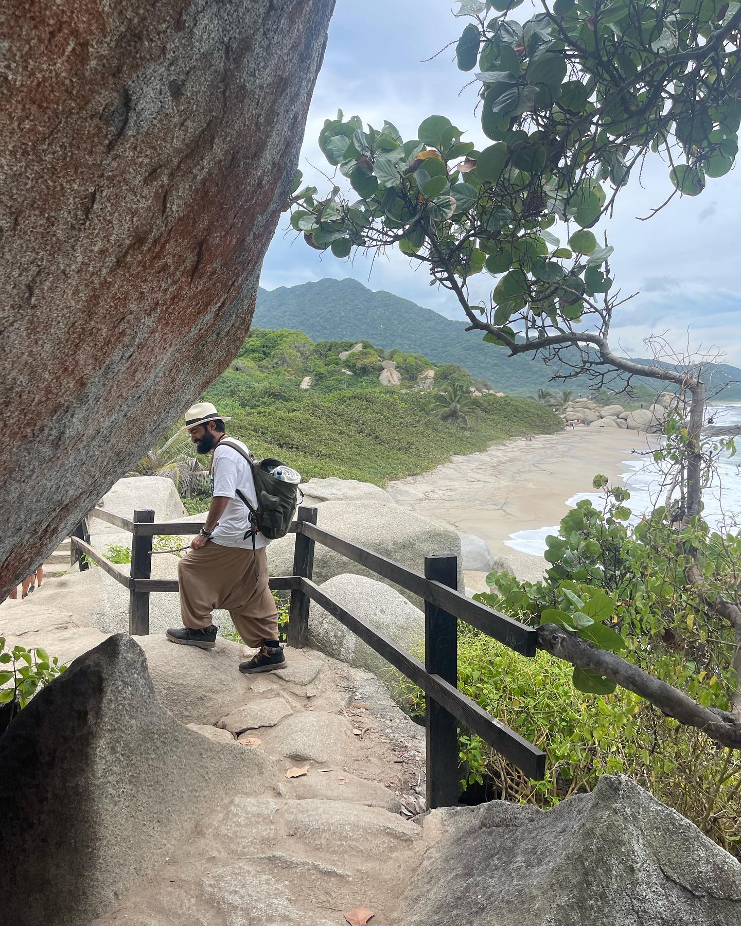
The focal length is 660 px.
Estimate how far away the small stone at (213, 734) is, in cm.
352.1
